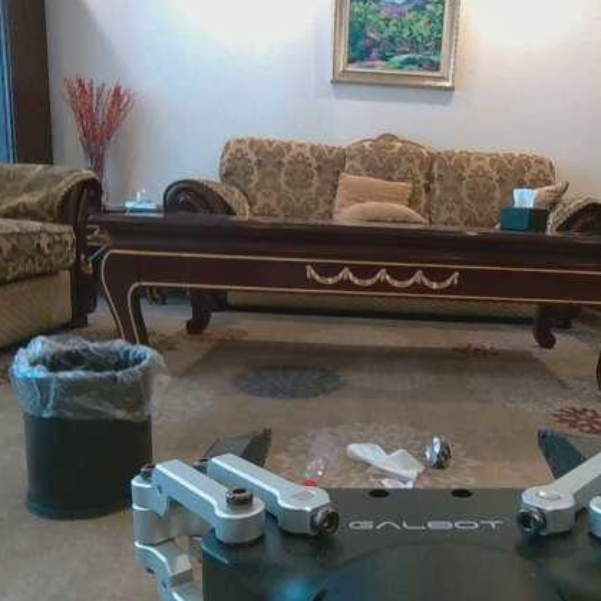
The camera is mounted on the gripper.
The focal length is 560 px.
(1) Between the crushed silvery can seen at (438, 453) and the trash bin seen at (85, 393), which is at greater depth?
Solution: The farther one is the crushed silvery can.
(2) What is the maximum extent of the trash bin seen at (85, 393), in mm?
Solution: Somewhere around 324 mm.
